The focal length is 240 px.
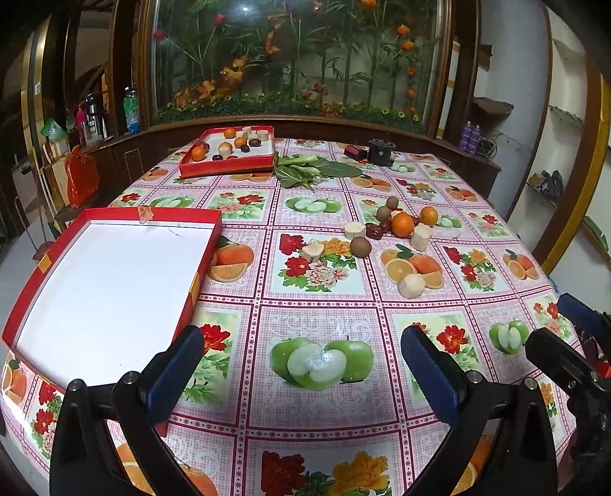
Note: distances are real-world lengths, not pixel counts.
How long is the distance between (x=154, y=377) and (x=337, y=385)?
0.141 metres

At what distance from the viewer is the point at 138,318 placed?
0.182 metres

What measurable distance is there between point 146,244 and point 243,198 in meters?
0.174

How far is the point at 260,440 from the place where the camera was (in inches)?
5.02

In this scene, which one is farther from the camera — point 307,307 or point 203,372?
point 307,307

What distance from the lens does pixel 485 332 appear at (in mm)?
203

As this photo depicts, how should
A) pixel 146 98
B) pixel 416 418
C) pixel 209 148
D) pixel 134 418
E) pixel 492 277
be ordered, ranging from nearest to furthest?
pixel 134 418 < pixel 416 418 < pixel 492 277 < pixel 209 148 < pixel 146 98

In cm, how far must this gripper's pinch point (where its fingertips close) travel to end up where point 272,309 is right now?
9.2

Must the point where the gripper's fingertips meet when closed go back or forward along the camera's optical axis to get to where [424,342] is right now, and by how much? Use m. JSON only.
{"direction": "back", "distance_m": 0.042}

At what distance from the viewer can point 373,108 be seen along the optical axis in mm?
1175

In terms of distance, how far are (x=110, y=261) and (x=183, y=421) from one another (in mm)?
219

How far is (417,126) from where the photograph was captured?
46.91 inches

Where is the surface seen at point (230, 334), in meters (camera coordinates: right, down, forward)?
(-0.064, 0.067, 0.193)

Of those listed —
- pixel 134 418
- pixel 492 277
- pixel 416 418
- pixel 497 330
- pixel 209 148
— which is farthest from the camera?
pixel 209 148

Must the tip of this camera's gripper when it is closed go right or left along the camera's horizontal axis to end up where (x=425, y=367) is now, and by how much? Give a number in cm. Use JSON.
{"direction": "right", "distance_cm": 5.1}

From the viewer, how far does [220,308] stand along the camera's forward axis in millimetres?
212

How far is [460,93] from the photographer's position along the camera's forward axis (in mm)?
1030

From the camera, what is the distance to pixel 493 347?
18.7 cm

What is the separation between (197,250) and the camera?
0.864 ft

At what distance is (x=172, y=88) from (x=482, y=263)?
162.8 centimetres

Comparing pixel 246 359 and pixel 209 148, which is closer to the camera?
pixel 246 359

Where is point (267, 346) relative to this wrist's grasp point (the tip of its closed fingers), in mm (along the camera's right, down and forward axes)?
(-29, 40, 57)

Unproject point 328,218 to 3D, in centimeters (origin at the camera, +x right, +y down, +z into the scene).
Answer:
(3.7, -5.8, 33.8)

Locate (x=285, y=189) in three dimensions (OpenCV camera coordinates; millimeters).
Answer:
(-30, -122, 402)

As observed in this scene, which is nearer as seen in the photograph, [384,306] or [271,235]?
[384,306]

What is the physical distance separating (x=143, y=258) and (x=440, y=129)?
1.821 meters

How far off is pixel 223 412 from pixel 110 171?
1.564 meters
